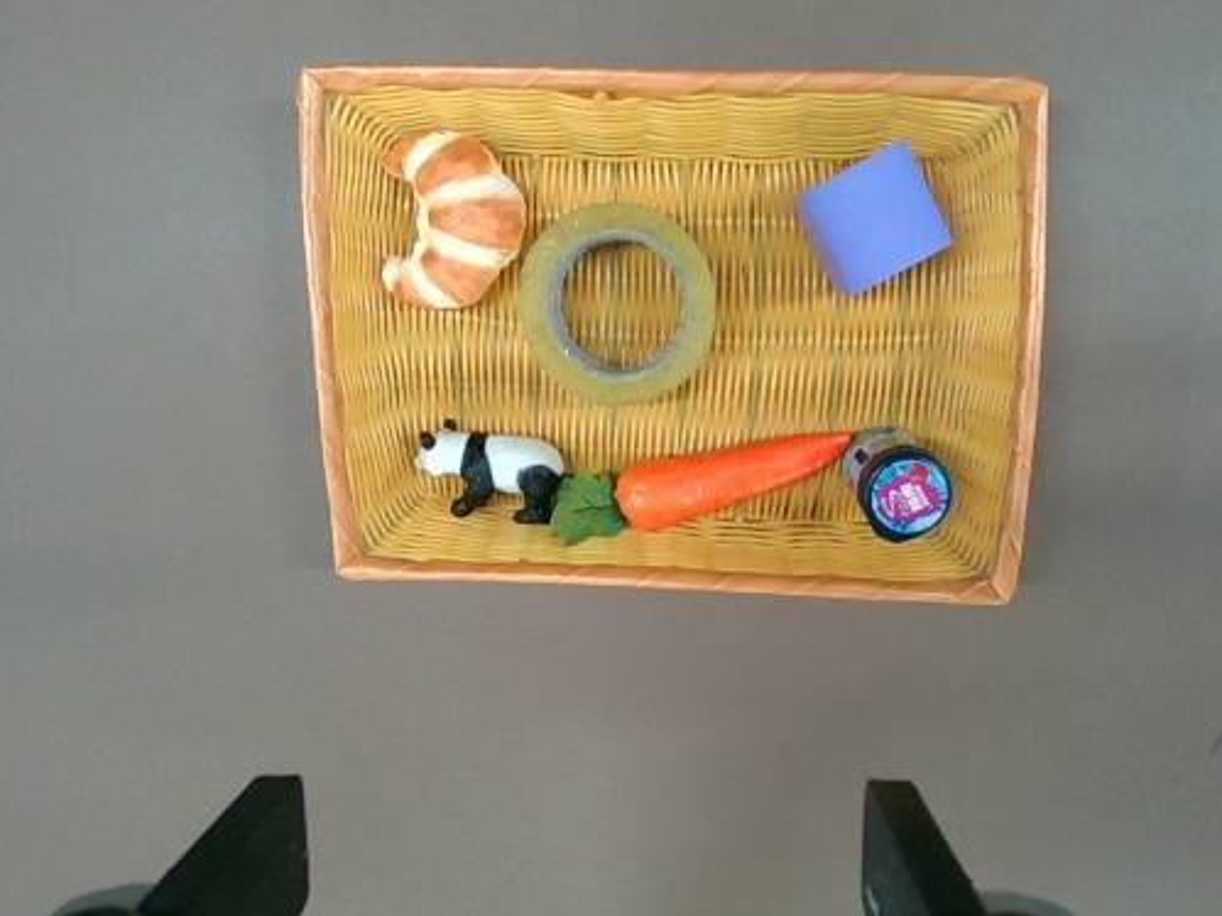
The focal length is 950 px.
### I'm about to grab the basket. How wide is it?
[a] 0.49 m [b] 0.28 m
[b]

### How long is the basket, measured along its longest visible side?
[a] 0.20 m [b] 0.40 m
[b]

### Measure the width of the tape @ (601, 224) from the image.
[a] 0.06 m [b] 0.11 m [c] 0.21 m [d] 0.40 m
[b]

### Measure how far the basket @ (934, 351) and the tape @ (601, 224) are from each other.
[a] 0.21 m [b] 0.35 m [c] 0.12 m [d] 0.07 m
[a]

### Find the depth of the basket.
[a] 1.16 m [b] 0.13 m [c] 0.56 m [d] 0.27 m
[c]

